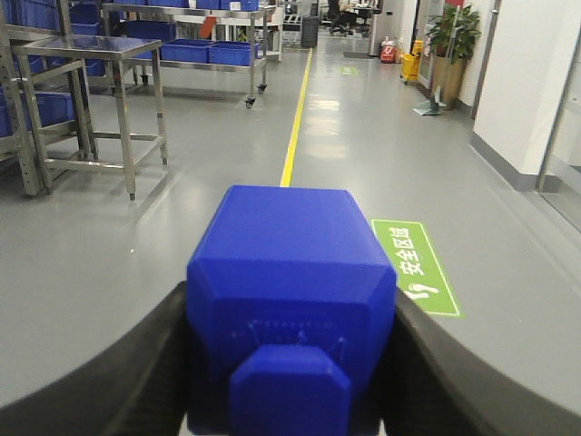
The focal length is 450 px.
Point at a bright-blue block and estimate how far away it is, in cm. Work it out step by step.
Location: (289, 267)
Edge pixels: (188, 279), (394, 296)
Span in the image = √((394 - 188)² + (296 - 279)²) = 207 px
Real span ≈ 4.5 cm
Depth = focal length · real span / span in the image = 450 · 4.5 / 207 = 9.8 cm
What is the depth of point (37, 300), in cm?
165.4
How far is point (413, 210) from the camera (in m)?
2.512
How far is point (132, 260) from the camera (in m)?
1.916
